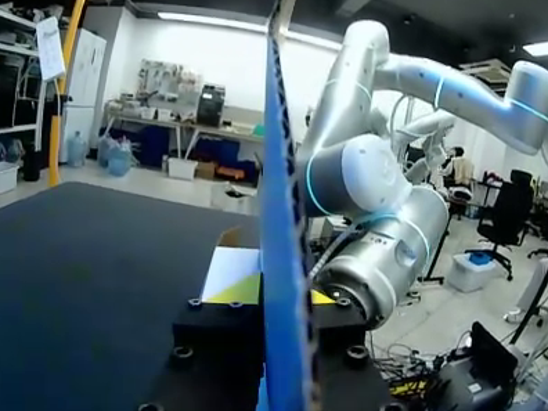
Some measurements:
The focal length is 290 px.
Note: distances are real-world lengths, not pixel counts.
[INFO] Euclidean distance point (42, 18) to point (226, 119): 3.29 m
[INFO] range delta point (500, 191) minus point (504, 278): 0.40 m
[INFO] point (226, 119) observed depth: 4.62 m
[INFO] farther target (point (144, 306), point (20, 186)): Point (20, 186)
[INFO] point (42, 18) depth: 2.05 m
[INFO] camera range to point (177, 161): 3.94 m
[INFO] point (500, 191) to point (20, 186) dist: 5.39 m
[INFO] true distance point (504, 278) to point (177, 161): 4.37 m
